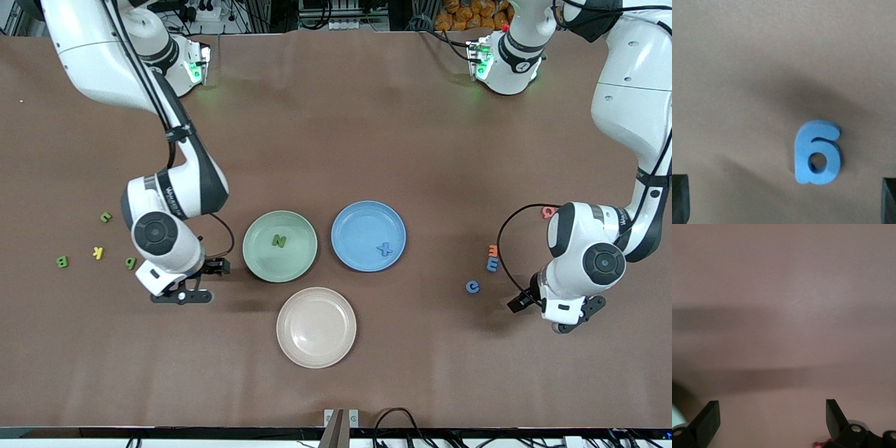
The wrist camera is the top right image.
Tell me if the blue letter at 818,152 is wider than 0.01 m. -> yes
How long is the blue letter at 818,152 please? -> 0.035 m
